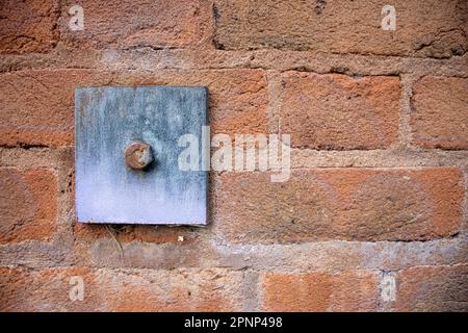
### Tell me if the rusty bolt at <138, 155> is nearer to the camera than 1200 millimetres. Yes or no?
yes

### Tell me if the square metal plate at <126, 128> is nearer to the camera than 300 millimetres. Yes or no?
no

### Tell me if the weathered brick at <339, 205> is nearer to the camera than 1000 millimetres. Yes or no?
yes

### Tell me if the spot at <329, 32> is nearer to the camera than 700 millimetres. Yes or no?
yes

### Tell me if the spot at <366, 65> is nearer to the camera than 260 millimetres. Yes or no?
no

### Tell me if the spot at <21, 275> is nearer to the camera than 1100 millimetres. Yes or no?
yes

